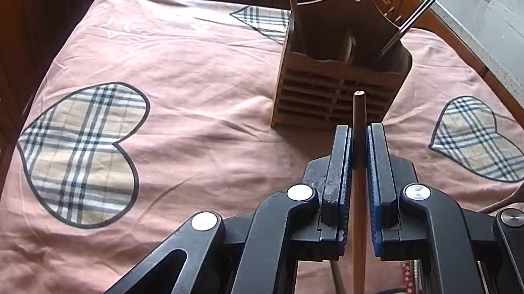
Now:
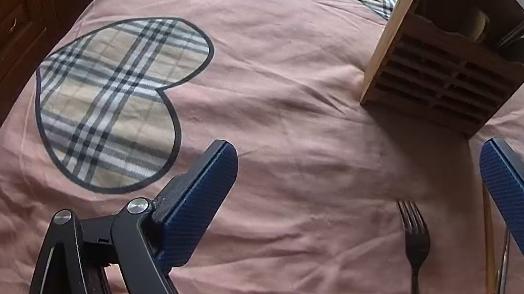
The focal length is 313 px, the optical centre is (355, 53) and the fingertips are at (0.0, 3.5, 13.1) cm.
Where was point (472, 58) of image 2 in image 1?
[348, 76]
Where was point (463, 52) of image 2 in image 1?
[338, 73]
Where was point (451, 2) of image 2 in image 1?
[328, 31]
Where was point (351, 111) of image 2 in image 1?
[263, 134]
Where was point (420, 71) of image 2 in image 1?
[309, 94]
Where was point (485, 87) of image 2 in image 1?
[368, 97]
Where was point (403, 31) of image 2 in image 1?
[285, 66]
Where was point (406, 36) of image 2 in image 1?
[288, 69]
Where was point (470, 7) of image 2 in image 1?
[345, 32]
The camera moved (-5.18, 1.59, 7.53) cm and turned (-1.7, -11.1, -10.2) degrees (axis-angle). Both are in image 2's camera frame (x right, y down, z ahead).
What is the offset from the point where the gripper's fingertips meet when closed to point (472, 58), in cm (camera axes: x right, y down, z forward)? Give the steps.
In image 1: (348, 76)
Lens distortion: too large to triangulate
Depth by eye ≈ 27.6 cm
Right of the camera ≈ 10.9 cm
Down from the camera ≈ 0.4 cm
From the fingertips = (right, down, depth) - fingertips = (10.9, 0.4, 27.6) - (0.0, 3.5, 13.1) = (10.9, -3.1, 14.5) cm
Would closing now pinch that exact spot? no
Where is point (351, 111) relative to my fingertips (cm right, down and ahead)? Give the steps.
In image 1: (263, 134)
Lens distortion: too large to triangulate
Depth by eye ≈ 31.0 cm
Right of the camera = (x - centre x) × depth / focal length = (351 - 355) × 31.0 / 313 = -0.4 cm
Down from the camera = (y - centre y) × depth / focal length = (111 - 53) × 31.0 / 313 = 5.7 cm
From the fingertips = (right, down, depth) - fingertips = (-0.4, 5.7, 31.0) - (0.0, 3.5, 13.1) = (-0.4, 2.2, 17.9) cm
Would closing now pinch that exact spot? no
